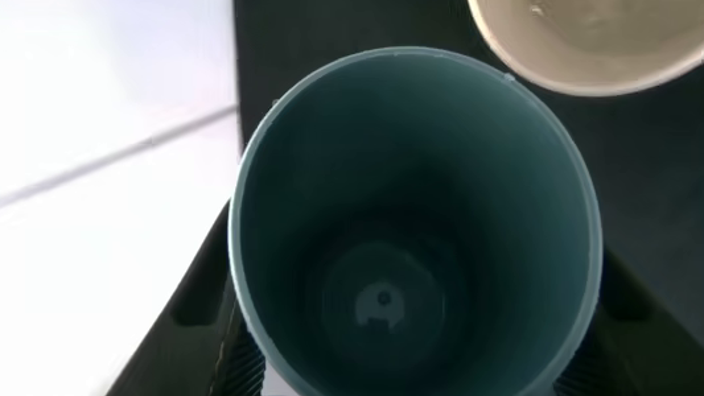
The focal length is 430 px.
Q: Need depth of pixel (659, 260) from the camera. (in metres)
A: about 0.228 m
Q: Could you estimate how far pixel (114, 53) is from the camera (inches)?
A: about 13.0 in
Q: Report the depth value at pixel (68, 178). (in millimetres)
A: about 353 mm
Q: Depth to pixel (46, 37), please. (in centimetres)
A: about 30.4 cm
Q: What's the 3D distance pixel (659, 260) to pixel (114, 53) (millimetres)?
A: about 393 mm
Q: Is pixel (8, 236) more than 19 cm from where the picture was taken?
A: yes
